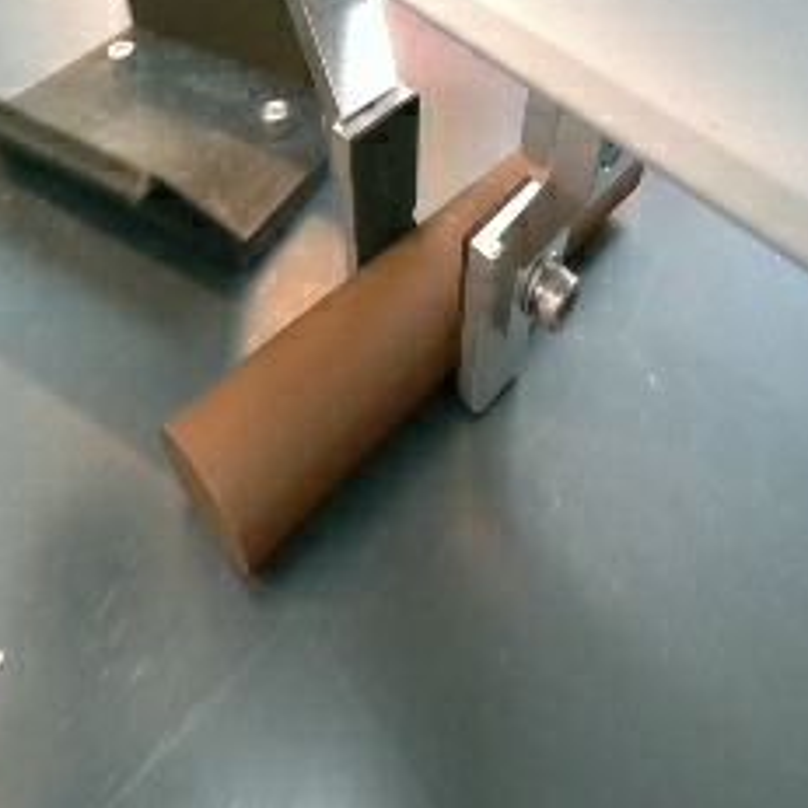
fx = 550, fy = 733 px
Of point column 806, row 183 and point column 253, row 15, point column 806, row 183 is higher.
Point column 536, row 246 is 0.034 meters above the tabletop.
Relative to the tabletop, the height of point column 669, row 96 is 0.077 meters.
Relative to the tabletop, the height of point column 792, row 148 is 0.078 meters.
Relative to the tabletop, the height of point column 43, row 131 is 0.037 meters.
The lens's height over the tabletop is 0.107 meters.
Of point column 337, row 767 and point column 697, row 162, point column 697, row 162 is higher.
